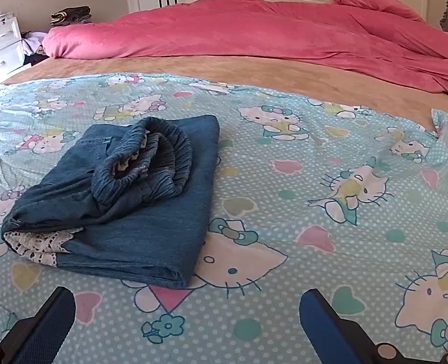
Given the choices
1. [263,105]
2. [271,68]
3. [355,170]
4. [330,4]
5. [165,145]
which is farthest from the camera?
[330,4]

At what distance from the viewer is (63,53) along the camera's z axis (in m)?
0.904

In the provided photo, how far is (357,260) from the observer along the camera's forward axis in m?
0.212

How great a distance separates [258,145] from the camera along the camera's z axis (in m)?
0.361

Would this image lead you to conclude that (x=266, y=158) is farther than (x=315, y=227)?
Yes

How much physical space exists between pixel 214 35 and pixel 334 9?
1.850ft

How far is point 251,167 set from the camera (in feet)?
1.048

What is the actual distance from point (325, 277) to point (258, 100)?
0.347 m

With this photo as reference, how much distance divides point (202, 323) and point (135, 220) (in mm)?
100

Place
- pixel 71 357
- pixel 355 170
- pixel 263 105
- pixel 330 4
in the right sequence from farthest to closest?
pixel 330 4
pixel 263 105
pixel 355 170
pixel 71 357

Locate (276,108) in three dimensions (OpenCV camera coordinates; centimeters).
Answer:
(8.8, -12.4, 45.1)

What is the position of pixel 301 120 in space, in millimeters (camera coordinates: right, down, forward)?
(122, -97, 419)

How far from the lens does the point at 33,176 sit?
312mm

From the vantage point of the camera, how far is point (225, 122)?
412mm

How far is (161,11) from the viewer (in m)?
0.882

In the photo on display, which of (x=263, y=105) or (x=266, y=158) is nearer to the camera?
(x=266, y=158)

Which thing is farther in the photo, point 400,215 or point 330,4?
point 330,4

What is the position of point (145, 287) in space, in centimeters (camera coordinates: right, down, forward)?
(-5.6, 7.7, 18.8)

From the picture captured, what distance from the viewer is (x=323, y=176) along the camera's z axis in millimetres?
311

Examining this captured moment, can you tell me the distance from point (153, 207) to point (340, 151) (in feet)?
0.851

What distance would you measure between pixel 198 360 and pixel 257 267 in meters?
0.083

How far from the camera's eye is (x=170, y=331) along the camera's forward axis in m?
0.165

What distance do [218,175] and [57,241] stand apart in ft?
0.580
